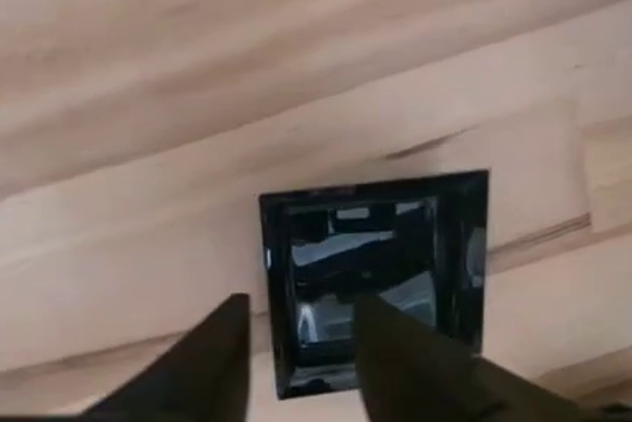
How much more forward travel do the fingers need to be level with the small black square plate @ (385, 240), in millimeters? Just the number.
Answer: 33
Does the small black square plate lie on the left-hand or right-hand side of the gripper?
Answer: right
